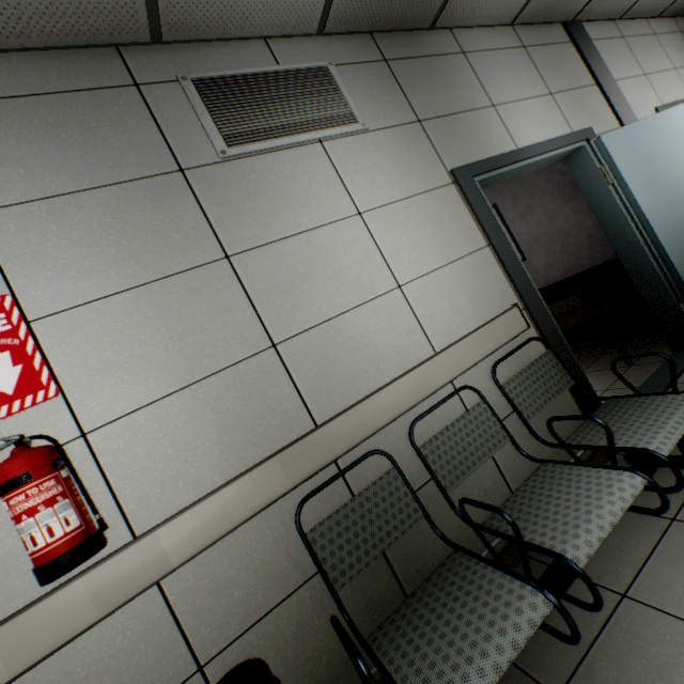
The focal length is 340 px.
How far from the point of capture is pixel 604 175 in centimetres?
299

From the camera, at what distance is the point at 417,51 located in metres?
2.51

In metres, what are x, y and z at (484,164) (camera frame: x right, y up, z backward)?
(1.02, 1.28, -2.46)

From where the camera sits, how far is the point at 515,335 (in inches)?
84.7

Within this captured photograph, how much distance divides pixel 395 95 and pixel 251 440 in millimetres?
2392

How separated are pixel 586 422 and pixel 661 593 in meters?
0.77

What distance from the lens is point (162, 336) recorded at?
148cm

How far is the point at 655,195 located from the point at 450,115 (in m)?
2.09

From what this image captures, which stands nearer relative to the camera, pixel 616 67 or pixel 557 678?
pixel 557 678

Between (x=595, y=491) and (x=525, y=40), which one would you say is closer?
(x=595, y=491)

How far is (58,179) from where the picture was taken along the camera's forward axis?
147 centimetres

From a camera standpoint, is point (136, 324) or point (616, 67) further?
point (616, 67)

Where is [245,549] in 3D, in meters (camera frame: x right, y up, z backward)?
(-0.40, -0.86, -1.41)

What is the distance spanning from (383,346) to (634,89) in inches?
171

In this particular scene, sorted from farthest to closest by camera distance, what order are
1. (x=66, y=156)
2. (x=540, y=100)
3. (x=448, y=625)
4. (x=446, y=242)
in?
(x=540, y=100)
(x=446, y=242)
(x=66, y=156)
(x=448, y=625)

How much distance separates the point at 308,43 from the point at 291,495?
264cm

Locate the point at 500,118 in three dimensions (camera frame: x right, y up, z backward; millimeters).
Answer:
(1248, 1761, -2689)

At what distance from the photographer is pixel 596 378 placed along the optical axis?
137 inches

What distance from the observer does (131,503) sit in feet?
4.30

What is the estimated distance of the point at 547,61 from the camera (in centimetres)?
313

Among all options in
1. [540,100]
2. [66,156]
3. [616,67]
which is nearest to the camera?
[66,156]

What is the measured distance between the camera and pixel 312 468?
153 centimetres

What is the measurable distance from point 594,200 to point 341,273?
2.80m
